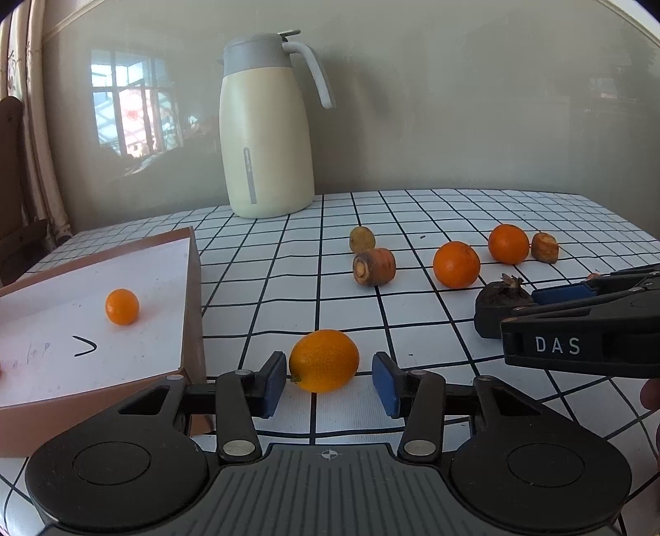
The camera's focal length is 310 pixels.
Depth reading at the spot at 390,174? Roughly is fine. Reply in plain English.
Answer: In camera coordinates, the spot at 390,174 has a depth of 54 centimeters.
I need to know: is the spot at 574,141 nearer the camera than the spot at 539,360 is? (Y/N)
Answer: N
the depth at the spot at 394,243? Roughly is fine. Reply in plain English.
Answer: The estimated depth of the spot at 394,243 from the camera is 33 centimeters.
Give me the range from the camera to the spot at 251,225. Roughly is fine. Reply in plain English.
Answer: The spot at 251,225 appears at a camera distance of 42 centimeters.
